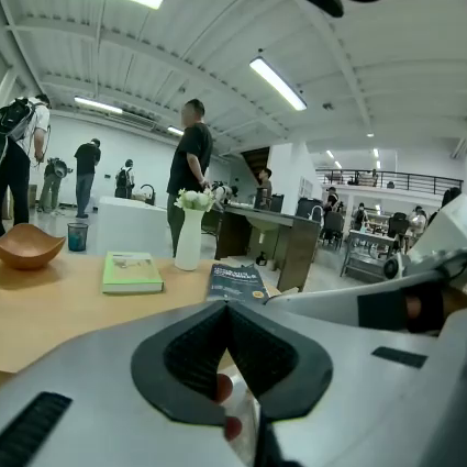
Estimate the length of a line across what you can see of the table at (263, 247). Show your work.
Actual size ~ 87.3 cm
Edges: (217, 237), (311, 259)
Size in the image = sqrt((311 - 217)**2 + (259 - 237)**2) = 97 px
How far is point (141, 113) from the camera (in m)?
3.605
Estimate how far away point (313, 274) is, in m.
2.209
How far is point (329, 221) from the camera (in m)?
3.180
